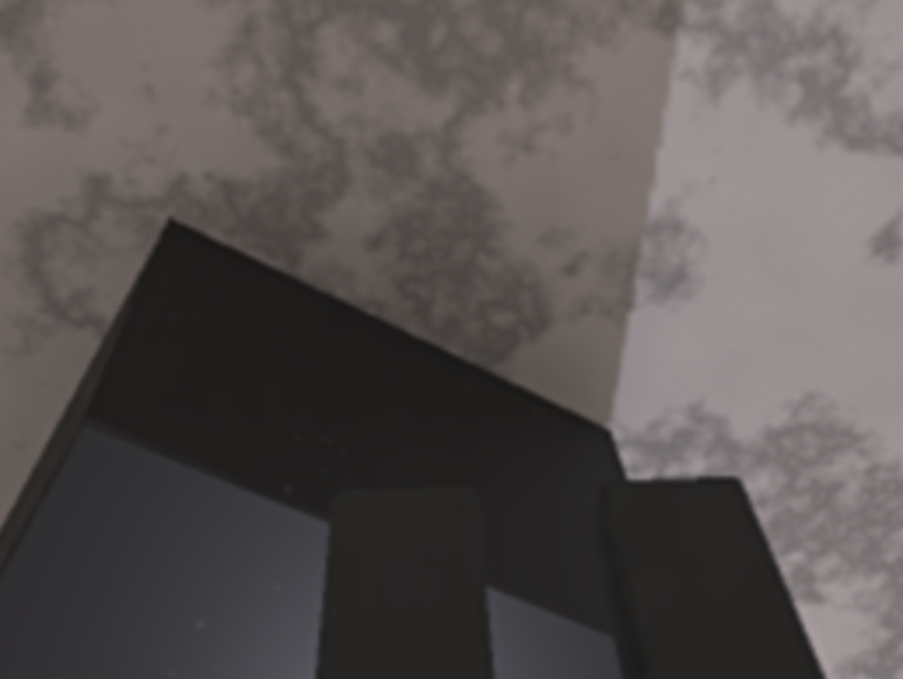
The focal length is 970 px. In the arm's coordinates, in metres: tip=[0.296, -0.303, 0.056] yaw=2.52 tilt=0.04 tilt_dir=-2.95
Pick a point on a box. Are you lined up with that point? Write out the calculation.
Box: pixel (215, 596)
Spot straight below the gripper: (459, 143)
Error right in the image ≈ -0.042 m
Error up in the image ≈ -0.046 m
Image right, in the arm's axes = (cos(yaw), sin(yaw)) = (cos(2.52), sin(2.52)) = (-0.813, 0.582)
Image up, in the arm's axes = (-sin(yaw), cos(yaw)) = (-0.582, -0.813)
Move = error right × image right + error up × image up = -0.042 × (-0.813, 0.582) + (-0.046) × (-0.582, -0.813) = (0.061, 0.013) m
Goal = tip + move = (0.296, -0.303) + (0.061, 0.013) = (0.357, -0.290) m
Length of the move = √(0.061² + 0.013²) = 0.062 m
Lined up (within 0.02 m)? 0.062 ≥ 0.02, so no
